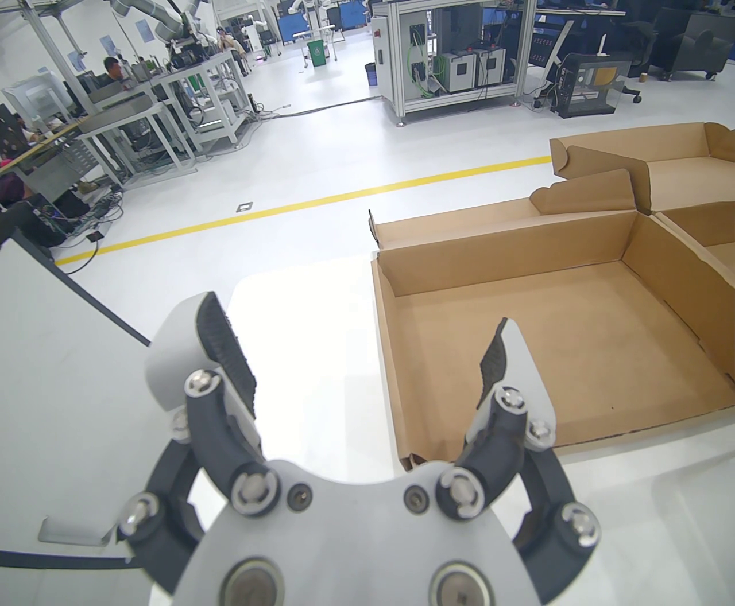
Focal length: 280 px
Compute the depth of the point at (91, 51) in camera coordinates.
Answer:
3.45 m.
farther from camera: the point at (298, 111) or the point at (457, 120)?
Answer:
The point at (298, 111).
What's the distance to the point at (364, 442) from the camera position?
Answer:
0.25 m.
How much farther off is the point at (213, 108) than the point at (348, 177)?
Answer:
0.86 m.
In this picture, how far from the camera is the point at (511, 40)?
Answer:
2.33 m.
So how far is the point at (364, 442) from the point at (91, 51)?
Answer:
6.36 m.
